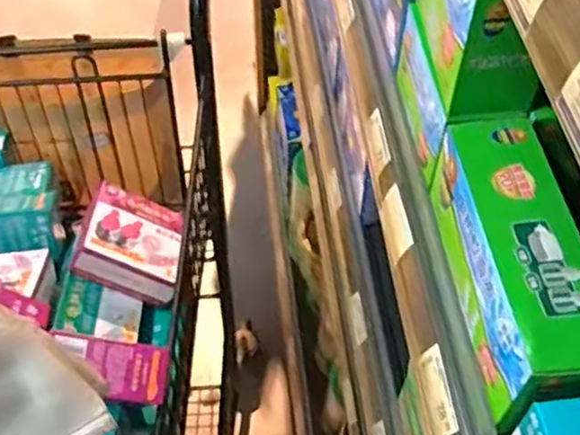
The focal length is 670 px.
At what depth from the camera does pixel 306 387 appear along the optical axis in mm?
1437

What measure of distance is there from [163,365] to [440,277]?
9.60 inches

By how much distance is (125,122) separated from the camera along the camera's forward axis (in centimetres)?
87.5

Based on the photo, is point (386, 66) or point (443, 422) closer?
point (443, 422)

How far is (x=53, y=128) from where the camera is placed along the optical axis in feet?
2.81

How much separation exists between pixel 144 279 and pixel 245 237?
1.43m

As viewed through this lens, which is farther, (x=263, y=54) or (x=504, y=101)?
(x=263, y=54)

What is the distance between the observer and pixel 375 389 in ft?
2.56

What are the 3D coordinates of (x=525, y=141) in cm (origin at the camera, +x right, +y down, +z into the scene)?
(15.9, -5.1, 46.2)

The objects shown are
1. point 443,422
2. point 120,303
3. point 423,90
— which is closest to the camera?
point 443,422

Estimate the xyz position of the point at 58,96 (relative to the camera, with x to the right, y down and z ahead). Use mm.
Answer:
(-282, -146, 812)

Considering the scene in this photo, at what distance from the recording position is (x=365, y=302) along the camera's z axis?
83.5cm

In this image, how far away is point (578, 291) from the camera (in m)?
0.39

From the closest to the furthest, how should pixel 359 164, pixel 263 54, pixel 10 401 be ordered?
pixel 10 401
pixel 359 164
pixel 263 54

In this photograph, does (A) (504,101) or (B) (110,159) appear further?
(B) (110,159)

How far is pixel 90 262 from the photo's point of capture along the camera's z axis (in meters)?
0.69

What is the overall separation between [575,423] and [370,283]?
492mm

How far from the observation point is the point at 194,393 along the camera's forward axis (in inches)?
51.44

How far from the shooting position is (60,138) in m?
0.87

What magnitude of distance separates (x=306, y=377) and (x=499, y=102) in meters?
1.07

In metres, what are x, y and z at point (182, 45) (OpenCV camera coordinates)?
(-0.124, -0.197, 0.774)

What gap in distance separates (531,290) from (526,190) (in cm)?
7.5

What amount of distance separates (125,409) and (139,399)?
92 millimetres
